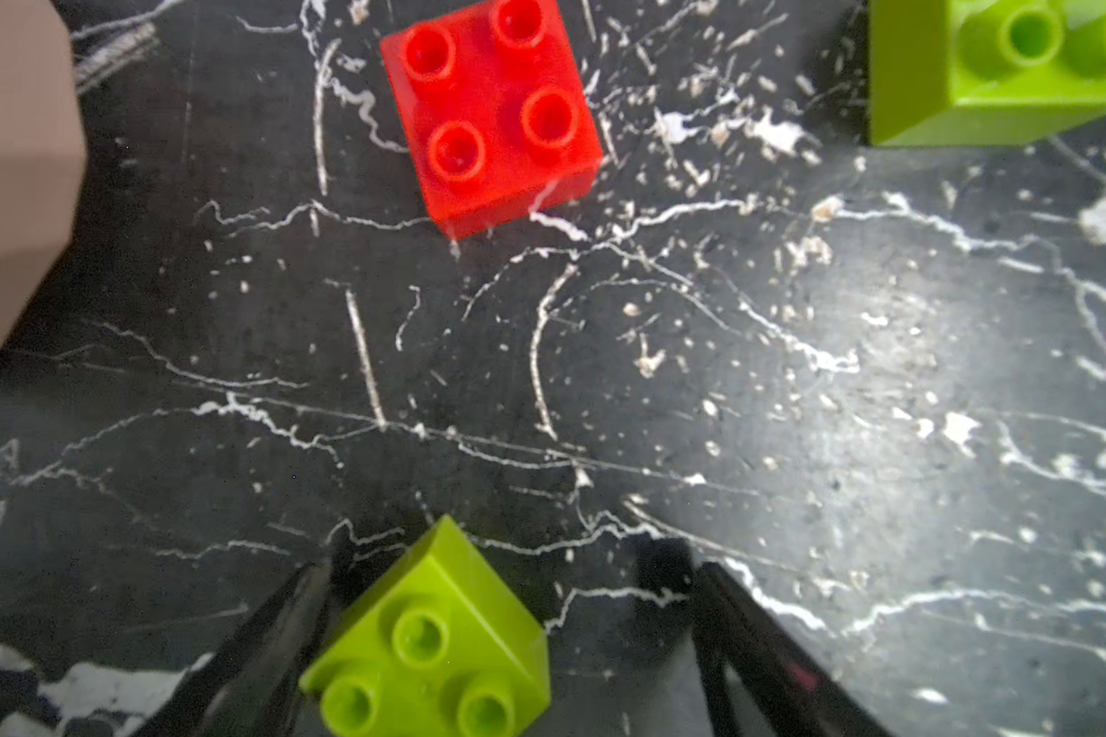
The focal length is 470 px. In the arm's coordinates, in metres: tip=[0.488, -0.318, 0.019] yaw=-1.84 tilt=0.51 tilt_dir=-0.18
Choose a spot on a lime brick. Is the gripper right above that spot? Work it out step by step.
Lime brick: at (431, 647)
Going straight down, the gripper lands at: (512, 590)
Error right in the image: about -0.012 m
Error up in the image: about -0.001 m
Image right, in the arm's axes = (cos(yaw), sin(yaw)) = (cos(-1.84), sin(-1.84)) = (-0.266, -0.964)
Image up, in the arm's axes = (-sin(yaw), cos(yaw)) = (0.964, -0.266)
Move = error right * image right + error up * image up = -0.012 * (-0.266, -0.964) + (-0.001) * (0.964, -0.266) = (0.002, 0.012) m
Target = tip + move = (0.488, -0.318) + (0.002, 0.012) = (0.490, -0.306) m
Length of the move = sqrt(0.002^2 + 0.012^2) = 0.012 m
Lined up (within 0.02 m)? 0.012 < 0.02, so yes
